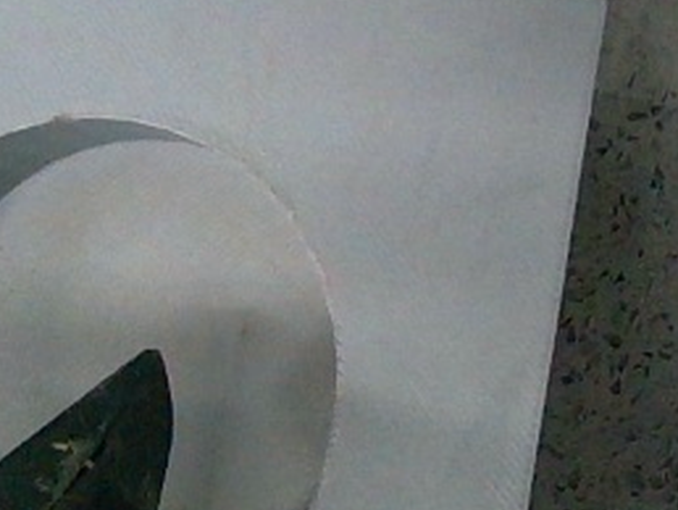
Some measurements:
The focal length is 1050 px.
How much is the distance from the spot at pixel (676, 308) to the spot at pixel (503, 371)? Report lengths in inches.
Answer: Just about 3.2 in.
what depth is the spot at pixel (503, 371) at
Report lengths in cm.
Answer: 9.7 cm or so.
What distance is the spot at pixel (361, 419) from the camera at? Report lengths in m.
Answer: 0.100 m or so.
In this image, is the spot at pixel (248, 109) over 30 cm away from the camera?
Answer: nope
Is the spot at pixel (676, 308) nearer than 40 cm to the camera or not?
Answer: yep
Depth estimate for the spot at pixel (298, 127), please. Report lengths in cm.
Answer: I'd estimate 10.3 cm.
